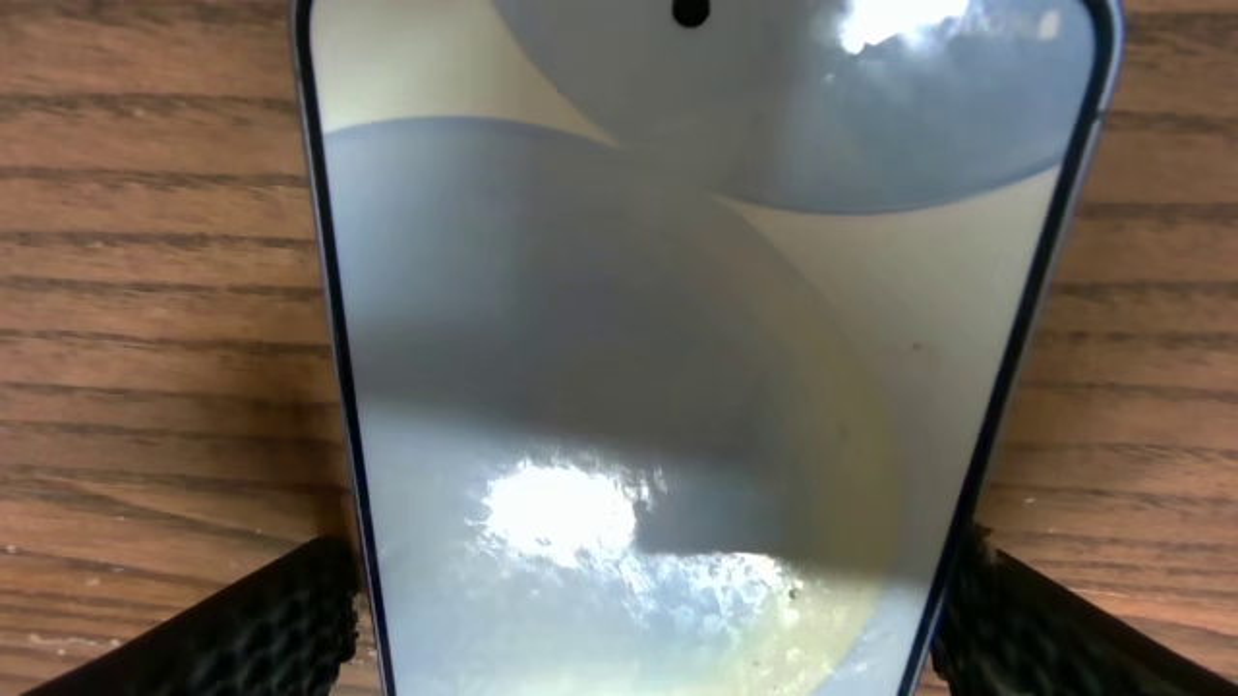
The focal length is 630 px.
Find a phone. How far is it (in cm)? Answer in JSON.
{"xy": [693, 211], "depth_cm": 6.9}
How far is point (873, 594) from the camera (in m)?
0.090
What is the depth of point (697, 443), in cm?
8.1
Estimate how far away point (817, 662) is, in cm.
9.5
